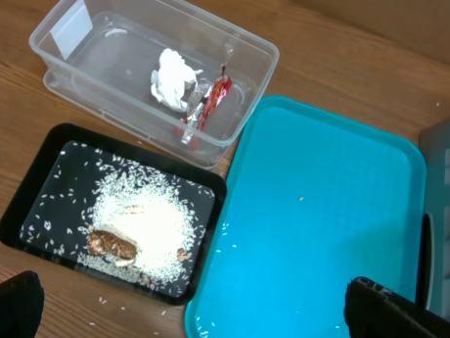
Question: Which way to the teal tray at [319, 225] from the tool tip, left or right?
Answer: right

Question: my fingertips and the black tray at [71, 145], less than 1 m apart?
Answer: yes

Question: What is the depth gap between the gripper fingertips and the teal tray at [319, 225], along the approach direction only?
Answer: approx. 0.33 m

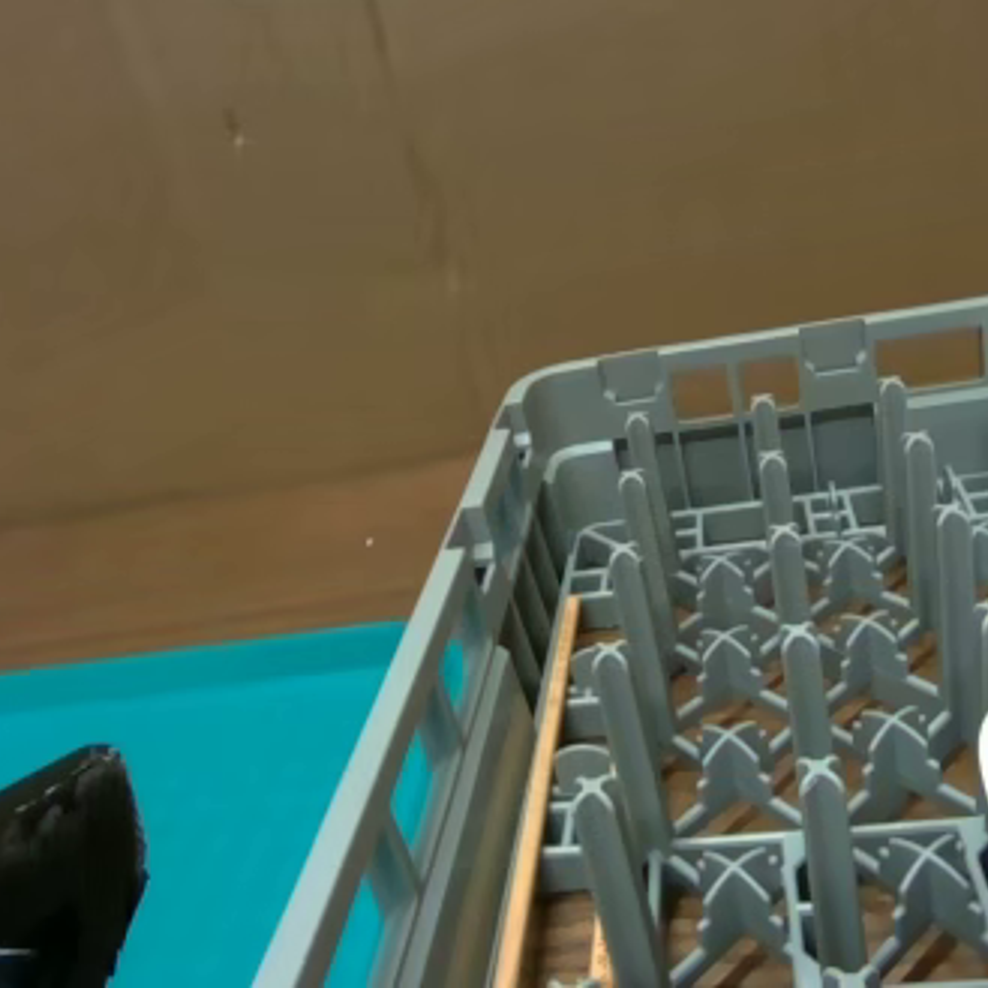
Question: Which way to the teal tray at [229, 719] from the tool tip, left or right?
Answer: left

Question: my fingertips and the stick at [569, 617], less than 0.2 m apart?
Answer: no

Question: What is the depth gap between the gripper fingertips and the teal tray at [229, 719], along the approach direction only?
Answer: approx. 0.27 m

